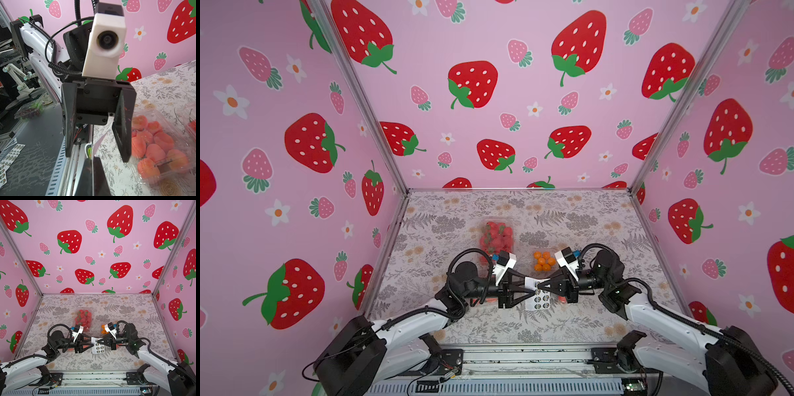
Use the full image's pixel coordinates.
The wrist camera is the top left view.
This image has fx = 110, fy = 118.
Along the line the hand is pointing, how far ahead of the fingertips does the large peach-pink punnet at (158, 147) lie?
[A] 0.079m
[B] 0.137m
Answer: B
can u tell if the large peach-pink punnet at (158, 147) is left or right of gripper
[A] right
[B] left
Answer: A
